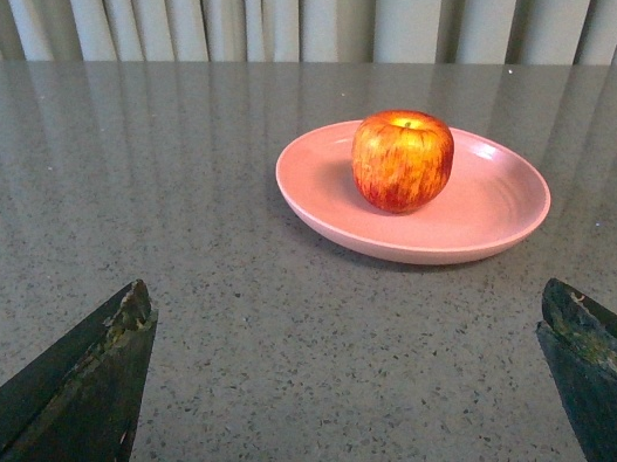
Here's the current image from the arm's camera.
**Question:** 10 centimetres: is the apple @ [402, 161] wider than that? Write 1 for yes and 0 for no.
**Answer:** 0

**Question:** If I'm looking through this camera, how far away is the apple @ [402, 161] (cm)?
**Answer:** 29.5 centimetres

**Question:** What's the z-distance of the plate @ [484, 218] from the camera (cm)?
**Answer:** 32.6 centimetres

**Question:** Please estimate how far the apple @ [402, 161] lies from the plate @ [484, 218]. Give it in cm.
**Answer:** 8.1 centimetres

